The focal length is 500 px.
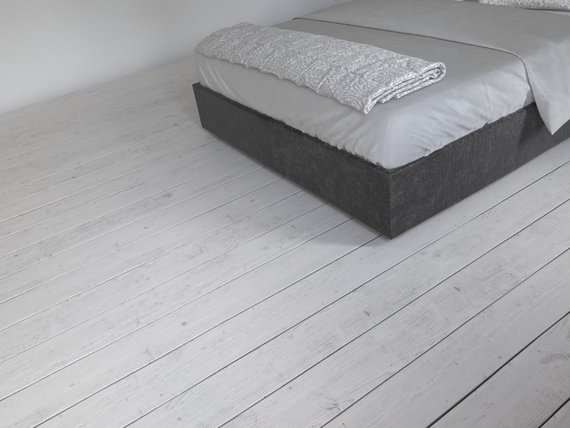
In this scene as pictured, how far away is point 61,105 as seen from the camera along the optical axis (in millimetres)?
4013

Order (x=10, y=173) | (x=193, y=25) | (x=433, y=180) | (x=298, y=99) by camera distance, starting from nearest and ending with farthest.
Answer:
1. (x=433, y=180)
2. (x=298, y=99)
3. (x=10, y=173)
4. (x=193, y=25)

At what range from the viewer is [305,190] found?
2390mm

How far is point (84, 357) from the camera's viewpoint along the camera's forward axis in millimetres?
1663

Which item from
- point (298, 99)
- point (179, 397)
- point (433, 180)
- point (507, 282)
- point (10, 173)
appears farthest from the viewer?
point (10, 173)

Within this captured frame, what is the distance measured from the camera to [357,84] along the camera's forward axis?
1.84 metres

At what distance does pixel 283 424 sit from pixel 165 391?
1.25 feet

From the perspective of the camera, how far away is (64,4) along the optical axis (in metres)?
4.04

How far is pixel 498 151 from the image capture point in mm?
2095

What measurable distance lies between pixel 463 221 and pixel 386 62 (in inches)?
27.4

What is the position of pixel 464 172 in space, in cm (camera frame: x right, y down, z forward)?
(72, -16, 202)

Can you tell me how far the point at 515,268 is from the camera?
1756mm

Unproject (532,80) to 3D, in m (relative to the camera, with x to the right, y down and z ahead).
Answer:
(1.00, -0.54, 2.05)

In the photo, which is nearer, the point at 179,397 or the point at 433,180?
the point at 179,397

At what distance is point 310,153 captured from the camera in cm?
217

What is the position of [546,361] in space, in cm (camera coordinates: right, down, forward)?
(73, 41, 142)

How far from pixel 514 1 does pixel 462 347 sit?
6.33 feet

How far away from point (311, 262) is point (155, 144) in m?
1.59

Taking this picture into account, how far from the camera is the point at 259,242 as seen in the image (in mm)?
2082

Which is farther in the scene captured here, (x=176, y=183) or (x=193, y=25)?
(x=193, y=25)

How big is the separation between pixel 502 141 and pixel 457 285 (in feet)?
2.36

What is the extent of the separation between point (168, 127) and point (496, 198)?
2.09 meters

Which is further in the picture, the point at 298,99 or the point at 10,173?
the point at 10,173
